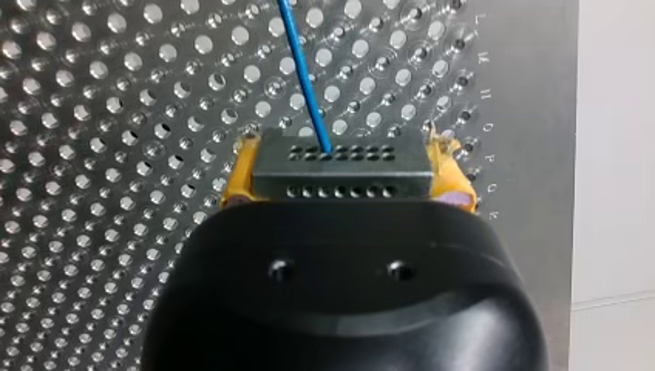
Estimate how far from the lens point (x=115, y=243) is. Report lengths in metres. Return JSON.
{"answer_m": 0.307}

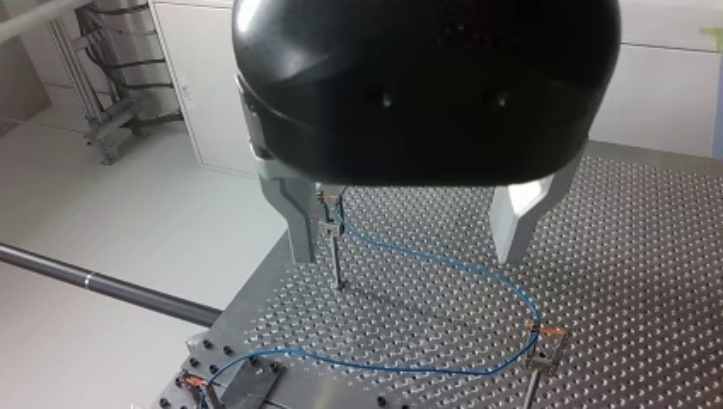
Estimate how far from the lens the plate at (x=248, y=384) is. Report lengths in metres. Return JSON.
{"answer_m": 0.629}

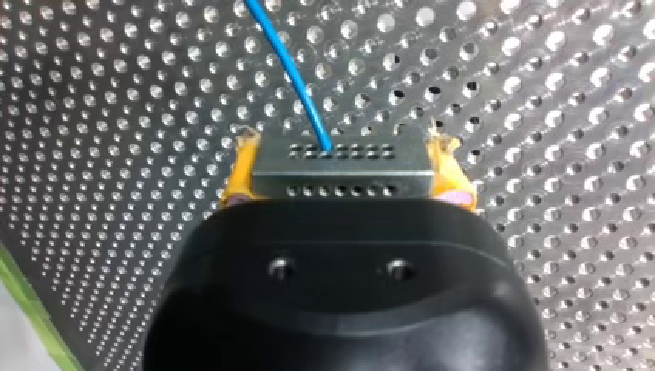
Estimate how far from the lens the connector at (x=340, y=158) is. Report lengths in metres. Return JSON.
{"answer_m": 0.126}

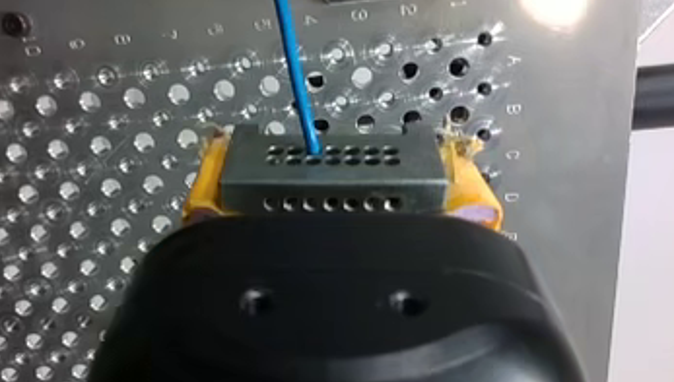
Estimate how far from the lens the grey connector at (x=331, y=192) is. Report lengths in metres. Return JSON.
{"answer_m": 0.121}

